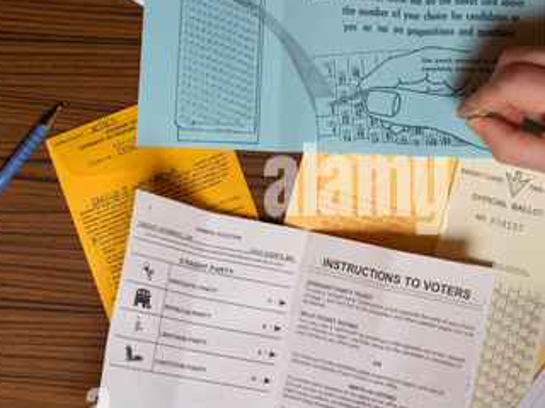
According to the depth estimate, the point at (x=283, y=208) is 47 cm from the camera.
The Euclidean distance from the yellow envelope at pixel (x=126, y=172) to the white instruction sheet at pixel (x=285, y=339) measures 13 cm.
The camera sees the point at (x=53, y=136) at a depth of 46 cm.
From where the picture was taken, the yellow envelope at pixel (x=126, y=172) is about 47 cm away.
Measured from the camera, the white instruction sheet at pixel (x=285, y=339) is 47 cm away.
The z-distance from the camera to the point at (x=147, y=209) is 46 cm.
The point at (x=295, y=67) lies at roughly 46 cm from the camera.
